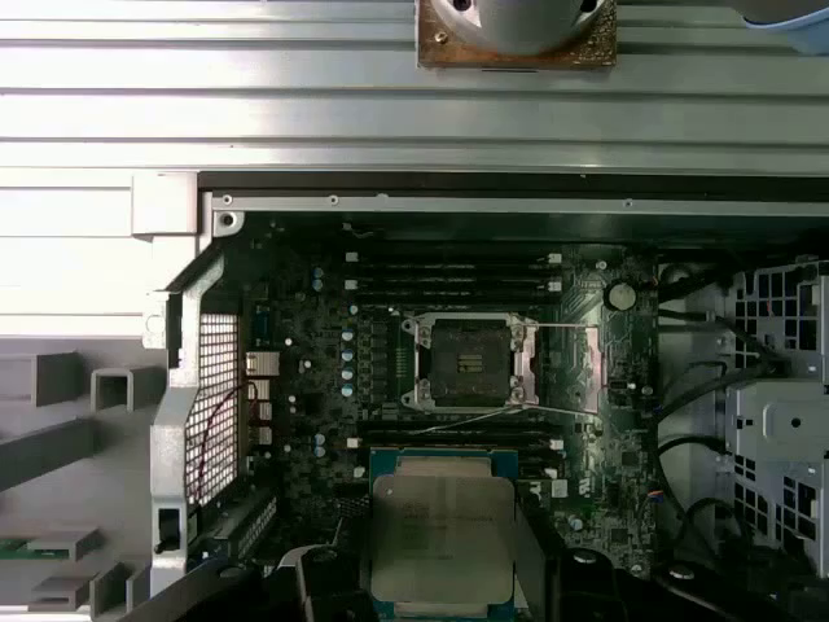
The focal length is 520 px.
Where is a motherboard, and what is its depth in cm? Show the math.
Pixel: (516, 346)
Opposite edges: (249, 392), (653, 406)
Size in the image = √((653 - 249)² + (406 - 392)²) = 404 px
Physical size ≈ 30.0 cm
Distance = focal length · physical size / size in the image = 520 · 30.0 / 404 = 38.6 cm
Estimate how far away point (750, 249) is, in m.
0.366
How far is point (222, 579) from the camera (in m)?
0.098
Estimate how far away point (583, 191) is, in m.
0.238
